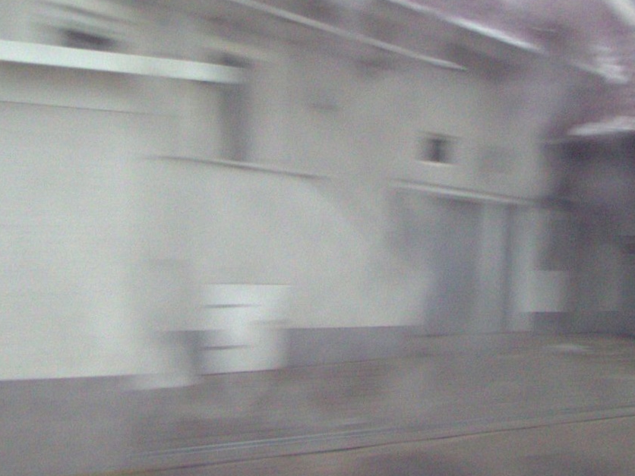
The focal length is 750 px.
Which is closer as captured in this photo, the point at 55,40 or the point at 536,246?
the point at 55,40

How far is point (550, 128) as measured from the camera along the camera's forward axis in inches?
522

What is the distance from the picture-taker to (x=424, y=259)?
1199cm

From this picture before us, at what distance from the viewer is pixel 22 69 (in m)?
4.24

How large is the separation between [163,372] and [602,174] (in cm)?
1118

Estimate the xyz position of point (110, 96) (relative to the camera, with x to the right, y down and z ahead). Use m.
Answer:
(-1.25, -0.82, 4.51)

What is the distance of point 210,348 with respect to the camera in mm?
7739

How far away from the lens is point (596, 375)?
878cm

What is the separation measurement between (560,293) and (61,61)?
1187 cm

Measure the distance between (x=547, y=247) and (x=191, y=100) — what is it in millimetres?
7841

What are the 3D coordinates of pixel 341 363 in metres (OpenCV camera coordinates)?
(0.26, 1.35, 8.34)

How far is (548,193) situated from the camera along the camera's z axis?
1404 cm

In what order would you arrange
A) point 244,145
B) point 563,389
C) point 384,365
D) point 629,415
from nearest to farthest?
point 629,415, point 563,389, point 384,365, point 244,145

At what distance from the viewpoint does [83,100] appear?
174 inches

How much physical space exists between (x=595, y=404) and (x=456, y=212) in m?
5.73

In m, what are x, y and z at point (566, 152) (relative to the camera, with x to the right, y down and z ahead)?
(4.39, -1.45, 13.45)

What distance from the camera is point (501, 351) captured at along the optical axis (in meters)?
9.88

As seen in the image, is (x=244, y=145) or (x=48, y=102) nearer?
(x=48, y=102)

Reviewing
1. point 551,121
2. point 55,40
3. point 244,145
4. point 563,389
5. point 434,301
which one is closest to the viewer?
point 55,40

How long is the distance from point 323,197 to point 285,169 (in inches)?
24.6

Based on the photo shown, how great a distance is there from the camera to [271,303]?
8.25 meters

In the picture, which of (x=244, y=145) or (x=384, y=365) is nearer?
(x=384, y=365)

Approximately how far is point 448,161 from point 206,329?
576cm
